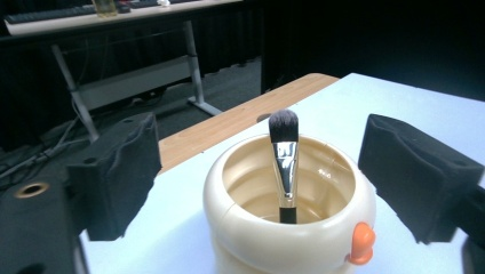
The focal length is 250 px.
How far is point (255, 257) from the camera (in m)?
0.123
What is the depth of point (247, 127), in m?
0.418
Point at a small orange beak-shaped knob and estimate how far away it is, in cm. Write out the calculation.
Position in the image: (364, 235)
Edges: (352, 242), (372, 245)
Apparent size = √((372 − 352)² + (245 − 242)²) = 20 px
Actual size ≈ 1.0 cm
Depth = focal length × actual size ÷ apparent size = 250 × 1.0 ÷ 20 = 12.5 cm
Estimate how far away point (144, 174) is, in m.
0.092
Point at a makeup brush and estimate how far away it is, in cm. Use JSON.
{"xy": [284, 119], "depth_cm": 17.3}
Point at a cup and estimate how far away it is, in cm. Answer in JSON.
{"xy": [320, 246], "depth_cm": 11.6}
